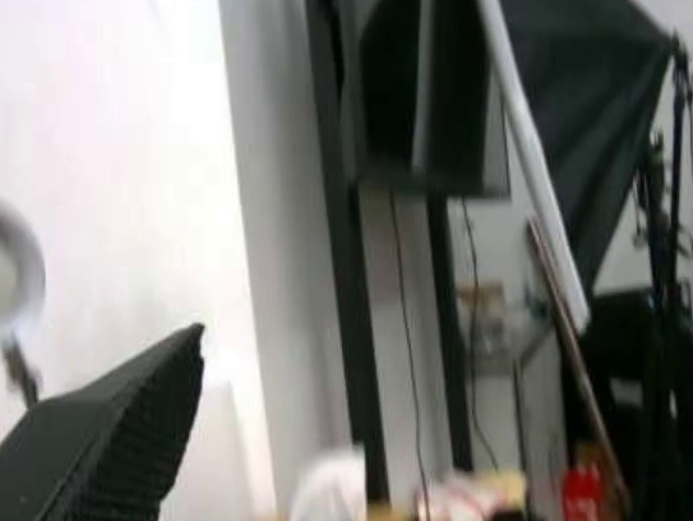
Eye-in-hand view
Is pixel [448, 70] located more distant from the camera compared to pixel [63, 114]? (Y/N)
Y.
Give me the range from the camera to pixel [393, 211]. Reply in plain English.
1.2 m from the camera.
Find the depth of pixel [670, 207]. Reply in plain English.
It's 1.7 m away.
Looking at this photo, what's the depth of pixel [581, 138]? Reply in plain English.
That's 1.2 m.
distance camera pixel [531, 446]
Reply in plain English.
Looks like 2.0 m.
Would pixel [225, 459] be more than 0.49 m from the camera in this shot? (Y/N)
Y.
